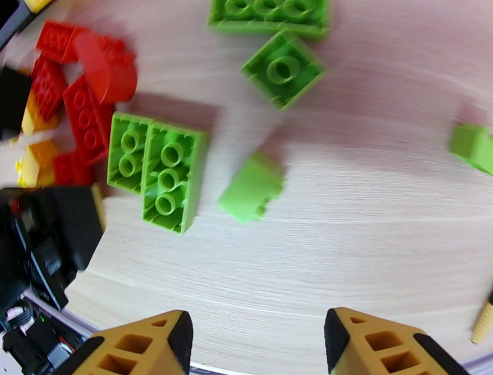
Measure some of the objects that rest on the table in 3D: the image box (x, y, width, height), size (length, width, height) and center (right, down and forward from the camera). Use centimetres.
- green toy brick: [218, 151, 66, 72]; [3.3, 2.3, 3.2]; [0.6, -0.2, 14.5] cm
- green toy brick: [142, 122, 67, 112]; [6.4, 3.6, 2.3]; [-4.4, -0.7, 15.9] cm

